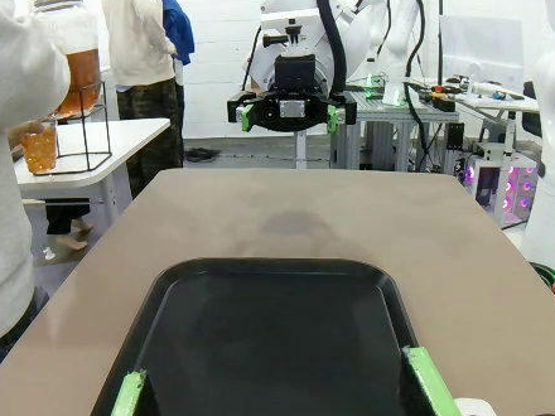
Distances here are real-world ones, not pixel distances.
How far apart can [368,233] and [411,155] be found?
2.20 metres

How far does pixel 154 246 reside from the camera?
1.951ft

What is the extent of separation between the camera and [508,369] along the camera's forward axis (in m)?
0.37

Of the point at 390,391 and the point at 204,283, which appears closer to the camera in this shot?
the point at 390,391

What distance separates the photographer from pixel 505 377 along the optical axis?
35.7cm

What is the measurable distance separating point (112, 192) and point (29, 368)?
2.642 feet

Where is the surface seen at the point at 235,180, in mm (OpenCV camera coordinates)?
(-77, -50, 829)

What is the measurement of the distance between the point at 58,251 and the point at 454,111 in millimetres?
2351

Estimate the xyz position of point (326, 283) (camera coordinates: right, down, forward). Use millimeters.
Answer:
(55, 84, 506)

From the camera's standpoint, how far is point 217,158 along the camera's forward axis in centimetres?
431.1

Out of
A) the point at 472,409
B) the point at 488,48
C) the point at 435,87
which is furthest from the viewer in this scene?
the point at 435,87

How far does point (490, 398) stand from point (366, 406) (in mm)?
110

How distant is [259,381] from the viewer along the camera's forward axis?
14.30 inches

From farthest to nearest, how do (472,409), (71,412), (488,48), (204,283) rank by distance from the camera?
1. (488,48)
2. (204,283)
3. (71,412)
4. (472,409)

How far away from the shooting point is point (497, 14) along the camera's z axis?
3948mm

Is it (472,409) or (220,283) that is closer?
(472,409)

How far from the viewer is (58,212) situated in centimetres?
228.3

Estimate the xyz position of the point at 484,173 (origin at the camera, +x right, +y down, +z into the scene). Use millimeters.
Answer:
(1239, -222, 2533)

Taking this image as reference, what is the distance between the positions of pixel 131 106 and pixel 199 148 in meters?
2.23

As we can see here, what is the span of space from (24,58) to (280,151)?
4028mm

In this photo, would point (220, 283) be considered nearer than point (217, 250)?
Yes

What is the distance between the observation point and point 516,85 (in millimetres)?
2144

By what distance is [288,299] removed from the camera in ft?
1.57
